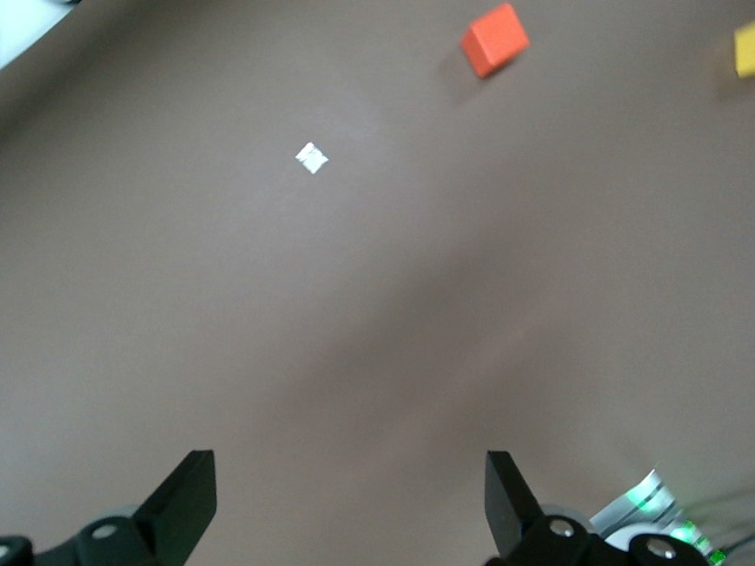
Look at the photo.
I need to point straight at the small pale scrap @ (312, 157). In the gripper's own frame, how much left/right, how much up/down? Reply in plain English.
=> The sideways and vertical offset from the gripper's axis to the small pale scrap @ (312, 157) is 73 millimetres left and 184 millimetres up.
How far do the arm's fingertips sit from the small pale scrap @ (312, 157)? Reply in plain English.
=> The gap between the jaw tips and the small pale scrap @ (312, 157) is about 446 millimetres.
